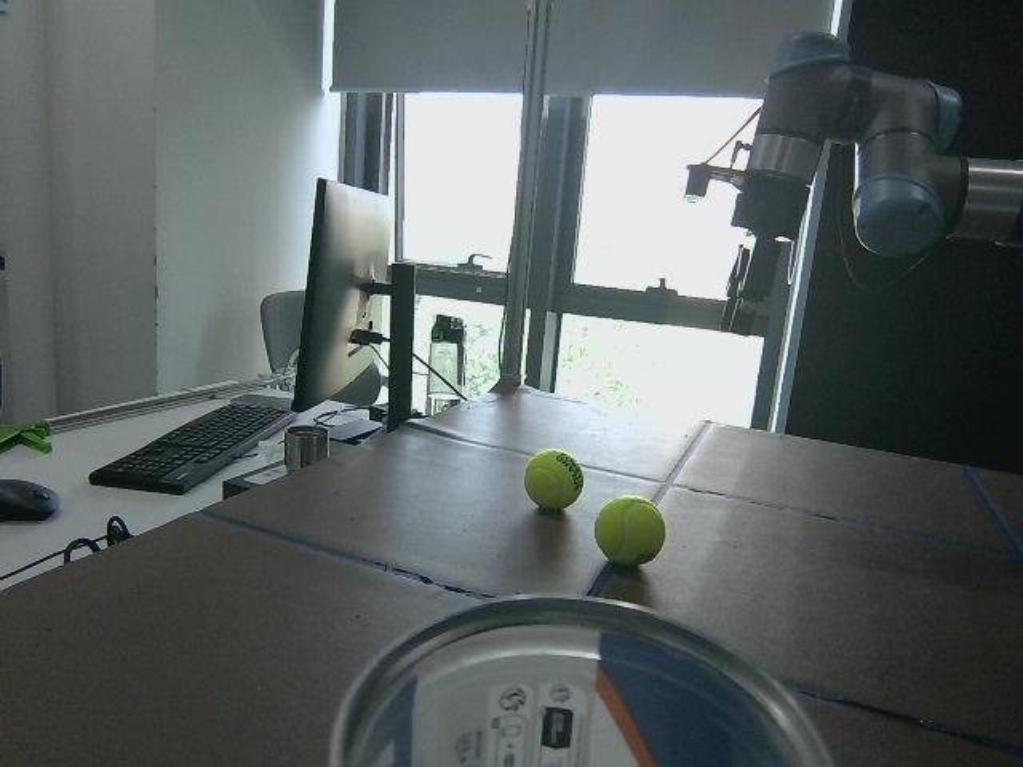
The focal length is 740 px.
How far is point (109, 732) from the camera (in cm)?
42.9
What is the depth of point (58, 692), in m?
0.46
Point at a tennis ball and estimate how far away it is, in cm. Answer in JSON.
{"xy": [630, 523], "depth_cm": 69.5}
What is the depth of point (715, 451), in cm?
114.5
